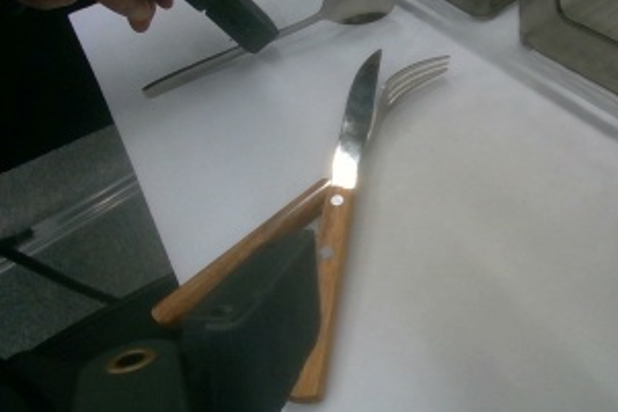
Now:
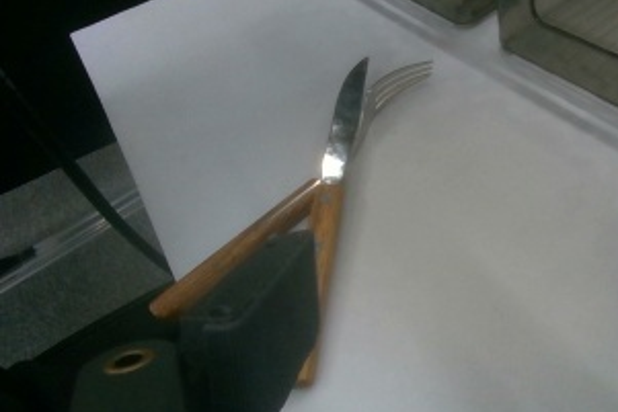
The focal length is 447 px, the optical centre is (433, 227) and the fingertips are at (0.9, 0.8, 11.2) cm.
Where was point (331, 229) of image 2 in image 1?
[342, 233]
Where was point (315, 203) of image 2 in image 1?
[325, 206]
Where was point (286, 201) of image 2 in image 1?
[294, 203]
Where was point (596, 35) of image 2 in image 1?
out of view
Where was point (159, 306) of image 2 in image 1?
[161, 312]
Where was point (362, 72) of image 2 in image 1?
[375, 66]
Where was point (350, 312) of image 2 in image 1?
[360, 321]
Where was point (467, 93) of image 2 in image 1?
[484, 91]
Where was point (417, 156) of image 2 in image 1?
[432, 157]
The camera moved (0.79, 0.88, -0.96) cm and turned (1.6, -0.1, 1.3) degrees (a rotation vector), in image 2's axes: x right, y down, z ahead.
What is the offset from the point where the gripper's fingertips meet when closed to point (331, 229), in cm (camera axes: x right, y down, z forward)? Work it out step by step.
Same point in image 1: (342, 233)
Lens distortion: small
Corrected for the turn = (342, 233) rotated by (-1.6, 0.1, -1.3) degrees = (343, 248)
Shift in y = 248 - 229 = 19 px
Pixels from centre = 248 - 227 = 21 px
Depth = (focal length * move down - pixels from centre * move ahead) / shift = (447 * 0.88 - 21 * (-0.96)) / 19 = (393.36 - (-20.16)) / 19 = 413.52 / 19 = 21.8 cm
Right of the camera = (x - centre x) * depth / focal length = (331 - 433) * 21.8 / 447 = -5.0 cm
Down from the camera = (y - centre y) * depth / focal length = (229 - 227) * 21.8 / 447 = 0.1 cm
Offset = (right, down, depth) - fingertips = (-5.0, 0.1, 21.8) - (0.9, 0.8, 11.2) = (-5.9, -0.7, 10.6) cm
Is that point where the fingertips would close? no
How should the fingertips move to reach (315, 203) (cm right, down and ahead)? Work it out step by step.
Same point in image 1: (325, 206)
Lens distortion: small
Corrected for the turn = (325, 206) rotated by (-1.6, 0.1, -1.3) degrees = (326, 221)
Shift in y = 221 - 203 = 18 px
Pixels from centre = 221 - 227 = -6 px
Depth = (focal length * move down - pixels from centre * move ahead) / shift = (447 * 0.88 - (-6) * (-0.96)) / 18 = (393.36 - 5.76) / 18 = 387.6 / 18 = 21.5 cm
Right of the camera = (x - centre x) * depth / focal length = (315 - 433) * 21.5 / 447 = -5.7 cm
Down from the camera = (y - centre y) * depth / focal length = (203 - 227) * 21.5 / 447 = -1.2 cm
Offset = (right, down, depth) - fingertips = (-5.7, -1.2, 21.5) - (0.9, 0.8, 11.2) = (-6.6, -2.0, 10.3) cm
Is that point where the fingertips would close? no
